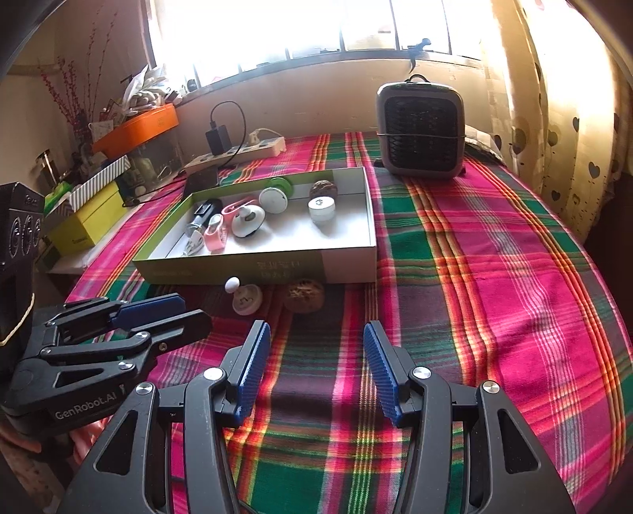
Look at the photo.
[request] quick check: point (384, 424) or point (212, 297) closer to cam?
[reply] point (384, 424)
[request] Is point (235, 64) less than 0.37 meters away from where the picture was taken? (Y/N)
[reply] N
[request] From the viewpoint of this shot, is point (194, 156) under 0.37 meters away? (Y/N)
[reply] N
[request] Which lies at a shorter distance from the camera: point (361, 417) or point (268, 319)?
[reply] point (361, 417)
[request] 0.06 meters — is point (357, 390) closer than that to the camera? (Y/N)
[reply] N
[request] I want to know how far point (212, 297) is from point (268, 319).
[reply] 0.063 meters
